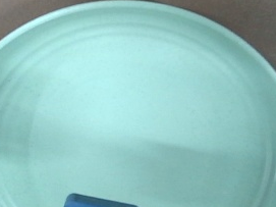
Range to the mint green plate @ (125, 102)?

0.226 meters

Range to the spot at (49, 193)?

0.250 meters

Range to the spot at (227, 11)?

0.211 meters

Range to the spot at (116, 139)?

0.235 meters

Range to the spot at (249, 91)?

0.216 meters

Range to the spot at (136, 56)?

0.215 meters

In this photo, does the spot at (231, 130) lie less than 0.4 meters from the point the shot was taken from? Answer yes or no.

yes

